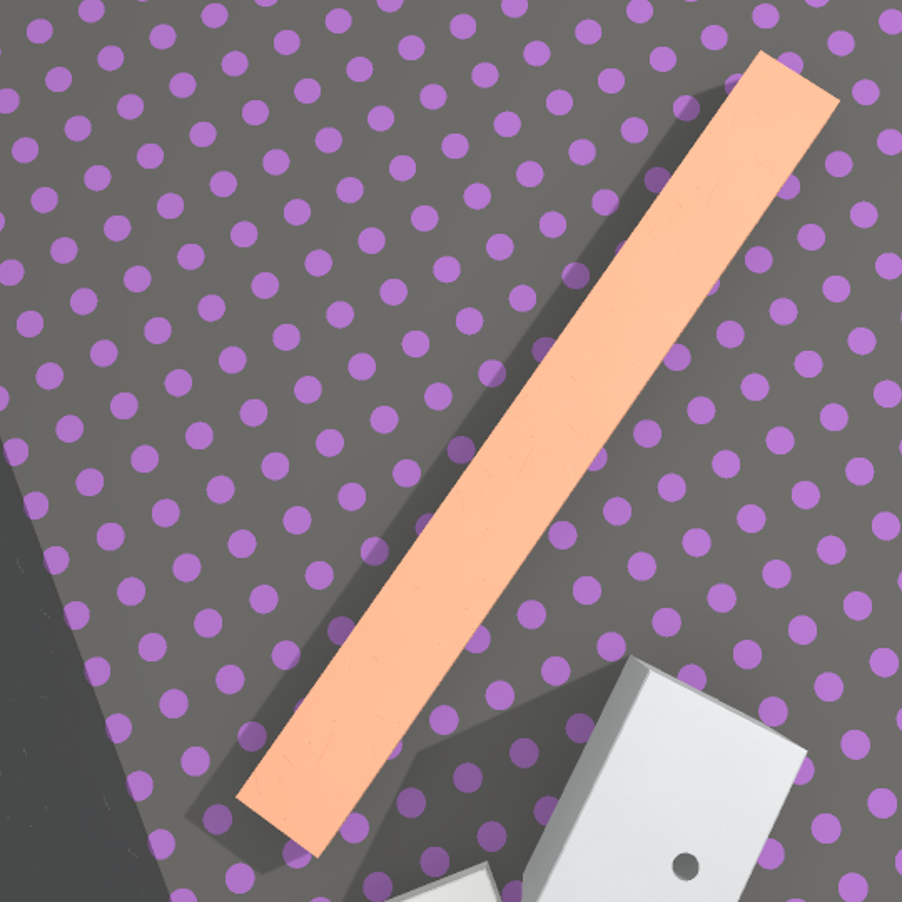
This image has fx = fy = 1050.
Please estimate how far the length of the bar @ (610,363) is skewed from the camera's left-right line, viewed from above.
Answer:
55 deg
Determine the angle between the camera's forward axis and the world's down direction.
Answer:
9 deg
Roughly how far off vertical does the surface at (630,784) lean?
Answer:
90 deg
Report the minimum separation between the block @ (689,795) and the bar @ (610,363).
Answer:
4.4 cm
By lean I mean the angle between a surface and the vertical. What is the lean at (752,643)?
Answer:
90 deg
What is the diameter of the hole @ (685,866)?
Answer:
0.7 cm
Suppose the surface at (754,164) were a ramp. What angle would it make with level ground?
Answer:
0 deg
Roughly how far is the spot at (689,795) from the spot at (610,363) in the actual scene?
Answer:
13.0 cm
